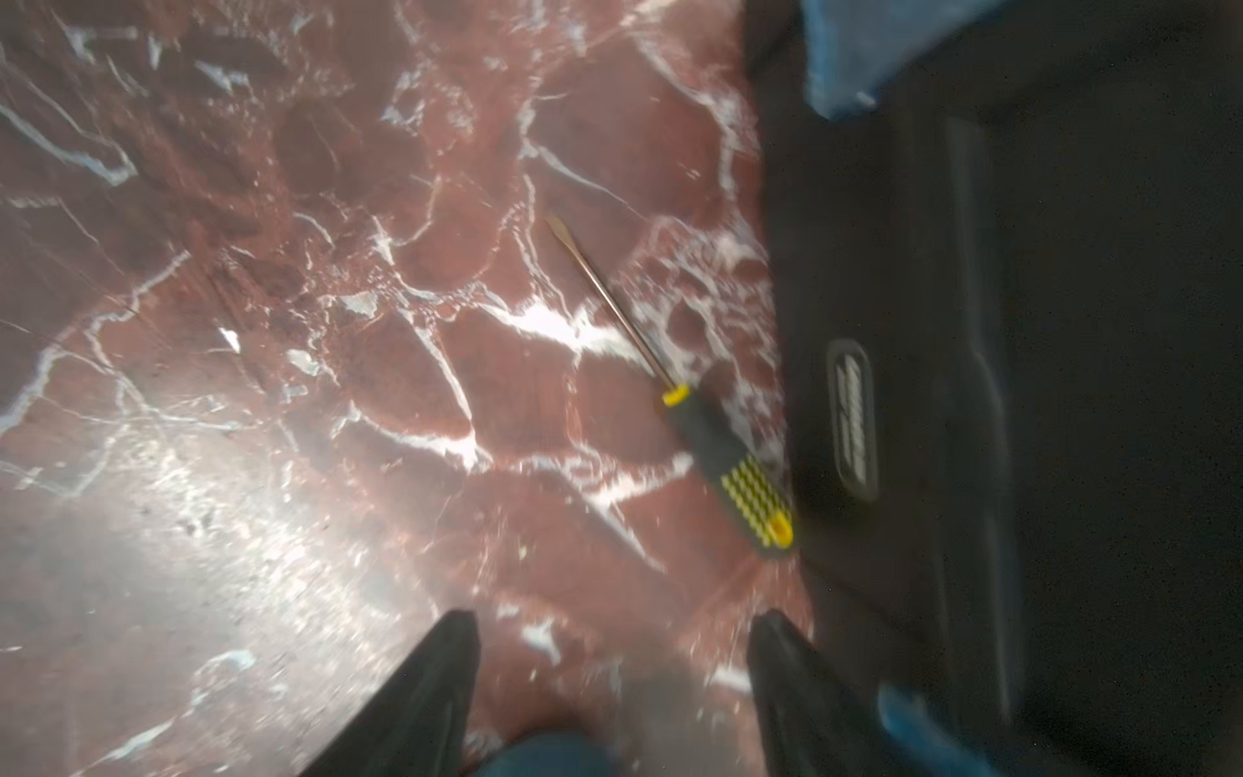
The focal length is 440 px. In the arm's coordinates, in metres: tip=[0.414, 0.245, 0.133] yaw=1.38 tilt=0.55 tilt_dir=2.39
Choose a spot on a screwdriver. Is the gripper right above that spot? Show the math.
Screwdriver: pixel (757, 506)
Where the gripper would land: (537, 498)
Error right in the picture ≈ 0.100 m
Error up in the picture ≈ -0.003 m
Picture right, in the arm's axes = (cos(yaw), sin(yaw)) = (cos(1.38), sin(1.38)) = (0.190, 0.982)
Picture up, in the arm's axes = (-sin(yaw), cos(yaw)) = (-0.982, 0.190)
Move = error right · picture right + error up · picture up = 0.100 · (0.190, 0.982) + (-0.003) · (-0.982, 0.190) = (0.022, 0.098) m
Target = tip + move = (0.414, 0.245) + (0.022, 0.098) = (0.436, 0.343) m
Length of the move = √(0.022² + 0.098²) = 0.100 m
Lined up (within 0.02 m)? 0.100 ≥ 0.02, so no
